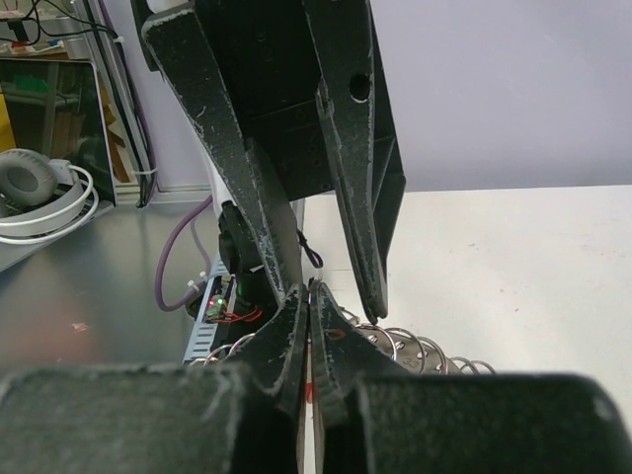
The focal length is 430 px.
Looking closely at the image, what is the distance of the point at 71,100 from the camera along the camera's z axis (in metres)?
0.72

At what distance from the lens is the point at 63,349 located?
0.51 meters

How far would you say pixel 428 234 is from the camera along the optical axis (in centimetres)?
65.8

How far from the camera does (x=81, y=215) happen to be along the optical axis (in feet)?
2.31

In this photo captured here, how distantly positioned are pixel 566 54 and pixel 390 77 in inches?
10.87

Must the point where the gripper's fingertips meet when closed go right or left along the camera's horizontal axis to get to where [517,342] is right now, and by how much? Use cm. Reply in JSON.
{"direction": "right", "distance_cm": 23.2}

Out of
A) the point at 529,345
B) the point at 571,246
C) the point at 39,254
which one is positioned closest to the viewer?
the point at 529,345

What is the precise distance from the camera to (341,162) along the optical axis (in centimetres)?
15.1

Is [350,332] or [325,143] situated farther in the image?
[325,143]

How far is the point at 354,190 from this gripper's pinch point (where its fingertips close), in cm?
3.9

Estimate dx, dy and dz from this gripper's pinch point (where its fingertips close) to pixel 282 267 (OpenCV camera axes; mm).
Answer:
(-11, -8, 13)

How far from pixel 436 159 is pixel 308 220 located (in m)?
0.28

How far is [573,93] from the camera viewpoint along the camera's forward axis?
71.0cm

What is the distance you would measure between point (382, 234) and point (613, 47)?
724 millimetres

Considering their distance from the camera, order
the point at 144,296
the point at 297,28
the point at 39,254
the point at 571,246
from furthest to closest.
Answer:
1. the point at 39,254
2. the point at 571,246
3. the point at 144,296
4. the point at 297,28

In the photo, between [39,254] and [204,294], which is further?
[39,254]

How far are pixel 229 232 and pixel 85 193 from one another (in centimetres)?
37.2

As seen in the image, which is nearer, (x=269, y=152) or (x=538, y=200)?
(x=269, y=152)

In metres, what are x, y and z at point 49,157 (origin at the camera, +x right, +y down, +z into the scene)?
(-0.505, -0.151, 0.800)

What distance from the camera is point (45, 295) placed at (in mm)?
587

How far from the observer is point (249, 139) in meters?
0.16

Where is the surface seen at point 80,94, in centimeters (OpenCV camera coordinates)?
(-39.5, -23.9, 70.8)

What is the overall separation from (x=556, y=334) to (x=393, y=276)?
0.668 ft

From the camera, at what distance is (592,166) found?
0.79 metres

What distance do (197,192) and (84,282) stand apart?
272mm

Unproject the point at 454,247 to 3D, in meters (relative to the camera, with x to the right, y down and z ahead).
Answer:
(0.204, 0.015, 0.628)

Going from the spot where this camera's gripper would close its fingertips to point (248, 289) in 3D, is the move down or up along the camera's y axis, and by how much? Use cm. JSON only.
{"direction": "down", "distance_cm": 4.6}
